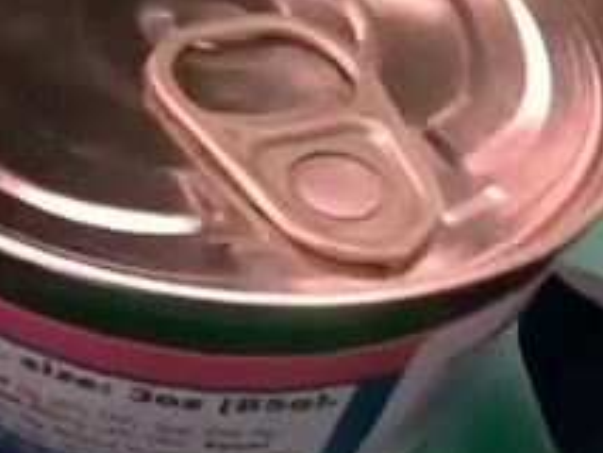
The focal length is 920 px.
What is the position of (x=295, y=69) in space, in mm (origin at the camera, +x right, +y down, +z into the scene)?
(-1, -16, 94)

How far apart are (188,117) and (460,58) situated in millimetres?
31

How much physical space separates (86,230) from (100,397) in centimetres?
1.6

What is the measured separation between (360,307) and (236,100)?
1.10 inches

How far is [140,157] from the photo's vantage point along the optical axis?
0.261 feet

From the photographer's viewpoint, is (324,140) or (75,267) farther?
(324,140)

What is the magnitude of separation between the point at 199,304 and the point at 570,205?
35 millimetres

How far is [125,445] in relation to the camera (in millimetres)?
85

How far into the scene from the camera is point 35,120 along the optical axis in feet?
0.260

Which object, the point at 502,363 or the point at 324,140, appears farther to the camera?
the point at 502,363

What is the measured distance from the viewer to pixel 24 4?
0.090 metres

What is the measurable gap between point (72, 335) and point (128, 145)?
1.8 cm

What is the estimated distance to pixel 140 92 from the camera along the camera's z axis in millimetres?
86

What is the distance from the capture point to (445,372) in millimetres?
90

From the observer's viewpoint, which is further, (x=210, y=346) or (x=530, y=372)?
(x=530, y=372)

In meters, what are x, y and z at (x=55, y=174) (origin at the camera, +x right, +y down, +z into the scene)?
(-0.021, -0.004, 0.075)

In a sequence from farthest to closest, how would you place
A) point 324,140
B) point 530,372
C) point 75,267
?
point 530,372 → point 324,140 → point 75,267

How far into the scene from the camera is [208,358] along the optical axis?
2.88 inches

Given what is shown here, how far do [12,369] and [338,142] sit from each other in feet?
0.118

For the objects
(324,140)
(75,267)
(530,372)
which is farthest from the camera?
(530,372)

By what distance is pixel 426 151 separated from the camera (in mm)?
88

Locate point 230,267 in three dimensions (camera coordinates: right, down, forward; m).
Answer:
(-0.006, 0.003, 0.073)

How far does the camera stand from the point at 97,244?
7.1 centimetres
